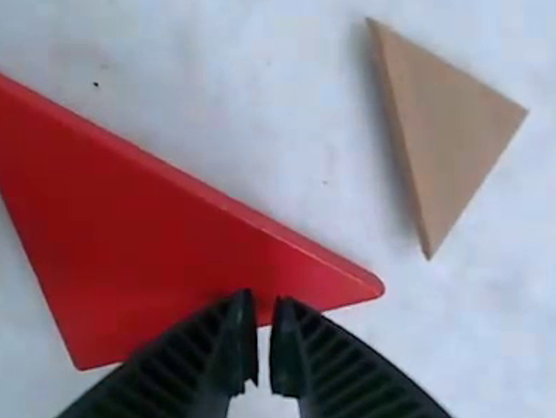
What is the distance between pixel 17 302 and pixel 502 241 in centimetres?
10.4

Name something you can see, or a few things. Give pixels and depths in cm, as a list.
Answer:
- red triangle (119, 235): 12.5 cm
- tan wooden triangle (446, 129): 11.5 cm

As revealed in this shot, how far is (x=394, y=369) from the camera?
0.335ft

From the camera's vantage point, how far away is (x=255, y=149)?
12.7 centimetres

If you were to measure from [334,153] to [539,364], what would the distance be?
0.065 m

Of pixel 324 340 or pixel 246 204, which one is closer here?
pixel 324 340

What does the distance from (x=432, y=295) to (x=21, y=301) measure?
8.9 centimetres

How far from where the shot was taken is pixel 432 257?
0.123 metres

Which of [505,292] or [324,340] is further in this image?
[505,292]

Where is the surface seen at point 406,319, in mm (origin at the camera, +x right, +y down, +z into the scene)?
(28, 24, 136)

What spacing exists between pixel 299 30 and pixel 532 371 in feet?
0.288

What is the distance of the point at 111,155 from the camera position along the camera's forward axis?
0.120 metres

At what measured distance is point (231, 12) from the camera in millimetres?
120

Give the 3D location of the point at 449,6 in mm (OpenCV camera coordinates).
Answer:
(31, -37, 117)

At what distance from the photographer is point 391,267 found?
5.22 inches

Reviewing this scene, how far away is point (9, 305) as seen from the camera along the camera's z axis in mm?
140

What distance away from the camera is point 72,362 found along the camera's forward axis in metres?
0.135
